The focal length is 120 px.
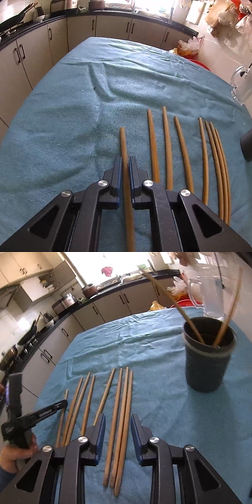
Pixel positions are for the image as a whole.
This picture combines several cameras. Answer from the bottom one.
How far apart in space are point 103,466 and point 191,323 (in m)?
0.254

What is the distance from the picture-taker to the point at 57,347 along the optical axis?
1.104m

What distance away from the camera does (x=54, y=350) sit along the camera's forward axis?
1.065 meters

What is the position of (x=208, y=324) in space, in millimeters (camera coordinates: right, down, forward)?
(128, -84, 138)

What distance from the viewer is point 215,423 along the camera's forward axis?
5.23 inches

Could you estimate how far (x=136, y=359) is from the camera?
0.912ft

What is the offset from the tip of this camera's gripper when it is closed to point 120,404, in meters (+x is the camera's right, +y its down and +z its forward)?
(-0.001, 0.004, 0.092)

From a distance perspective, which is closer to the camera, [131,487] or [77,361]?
[131,487]

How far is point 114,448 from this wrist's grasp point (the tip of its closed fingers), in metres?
0.078

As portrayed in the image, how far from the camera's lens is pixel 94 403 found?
24.1 cm

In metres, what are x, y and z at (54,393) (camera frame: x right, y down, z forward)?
(-0.224, 0.045, 0.323)

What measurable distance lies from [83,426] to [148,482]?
0.519ft

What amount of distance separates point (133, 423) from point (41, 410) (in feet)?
0.523

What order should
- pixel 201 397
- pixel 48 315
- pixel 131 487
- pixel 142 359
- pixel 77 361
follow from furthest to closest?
pixel 48 315
pixel 77 361
pixel 142 359
pixel 201 397
pixel 131 487

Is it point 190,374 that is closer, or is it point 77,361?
point 190,374

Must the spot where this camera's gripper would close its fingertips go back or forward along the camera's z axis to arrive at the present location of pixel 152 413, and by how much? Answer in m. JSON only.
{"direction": "forward", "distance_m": 0.058}

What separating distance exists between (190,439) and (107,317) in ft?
5.035

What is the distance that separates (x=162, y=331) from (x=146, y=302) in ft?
3.660

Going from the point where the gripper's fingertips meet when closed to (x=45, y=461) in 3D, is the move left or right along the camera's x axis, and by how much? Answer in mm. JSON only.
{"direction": "left", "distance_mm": 41}

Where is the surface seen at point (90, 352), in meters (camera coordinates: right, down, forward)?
(-0.118, -0.086, 0.381)

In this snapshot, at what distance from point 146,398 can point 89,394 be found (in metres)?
0.128

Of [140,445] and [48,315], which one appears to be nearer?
[140,445]

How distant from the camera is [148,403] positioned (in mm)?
199

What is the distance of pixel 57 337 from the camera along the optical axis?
111.1 centimetres

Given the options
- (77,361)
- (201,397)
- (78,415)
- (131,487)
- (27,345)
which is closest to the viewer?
(131,487)

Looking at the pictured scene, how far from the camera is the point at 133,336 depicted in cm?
34.2

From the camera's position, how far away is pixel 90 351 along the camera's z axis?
1.261ft
